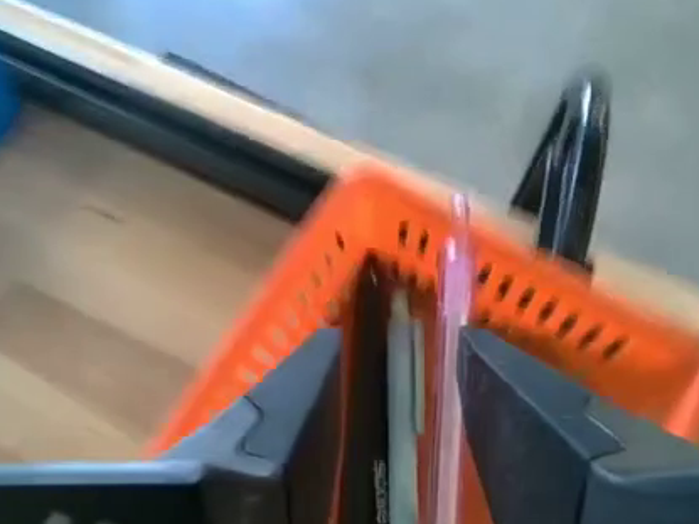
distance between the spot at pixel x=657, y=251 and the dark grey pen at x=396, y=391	54 cm
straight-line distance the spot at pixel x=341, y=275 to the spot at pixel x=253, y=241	6 cm
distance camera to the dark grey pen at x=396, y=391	18 cm
